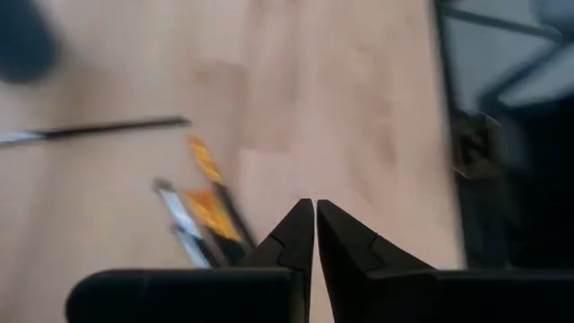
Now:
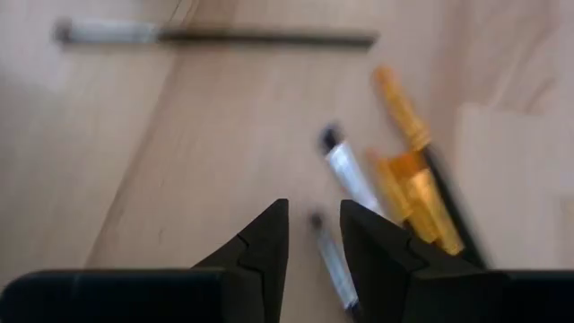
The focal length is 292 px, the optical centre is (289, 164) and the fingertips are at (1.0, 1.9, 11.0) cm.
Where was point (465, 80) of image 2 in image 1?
[247, 136]
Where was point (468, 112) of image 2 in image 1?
[250, 156]
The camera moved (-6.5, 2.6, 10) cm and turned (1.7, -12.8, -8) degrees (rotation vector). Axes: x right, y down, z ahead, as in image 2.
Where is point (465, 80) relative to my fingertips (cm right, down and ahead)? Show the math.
Match in image 1: (247, 136)
Lens distortion: small
With the camera's turn undone = (247, 136) rotated by (-1.7, 12.8, 8) degrees = (316, 144)
Disparity in x = 316 - 465 = -149 px
Pixels from centre = 316 - 289 = 27 px
Depth = (focal length * move right - pixels from centre * move ahead) / disparity = (292 * (-6.5) - 27 * 10) / (-149) = (-1898 - 270) / (-149) = -2168 / (-149) = 14.6 cm
Right of the camera = (x - centre x) * depth / focal length = (465 - 289) * 14.6 / 292 = 8.8 cm
Down from the camera = (y - centre y) * depth / focal length = (80 - 164) * 14.6 / 292 = -4.2 cm
From the fingertips = (right, down, depth) - fingertips = (8.8, -4.2, 14.6) - (1.0, 1.9, 11.0) = (7.8, -6.1, 3.6) cm
If I closed now, would that point be between the fingertips? no
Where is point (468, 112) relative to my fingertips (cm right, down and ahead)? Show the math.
Match in image 1: (250, 156)
Lens distortion: small
With the camera's turn undone = (250, 156) rotated by (-1.7, 12.8, 8) degrees = (316, 164)
Disparity in x = 316 - 468 = -152 px
Pixels from centre = 316 - 289 = 27 px
Depth = (focal length * move right - pixels from centre * move ahead) / disparity = (292 * (-6.5) - 27 * 10) / (-152) = (-1898 - 270) / (-152) = -2168 / (-152) = 14.3 cm
Right of the camera = (x - centre x) * depth / focal length = (468 - 289) * 14.3 / 292 = 8.8 cm
Down from the camera = (y - centre y) * depth / focal length = (112 - 164) * 14.3 / 292 = -2.5 cm
From the fingertips = (right, down, depth) - fingertips = (8.8, -2.5, 14.3) - (1.0, 1.9, 11.0) = (7.8, -4.4, 3.3) cm
If I closed now, would that point be between the fingertips? no
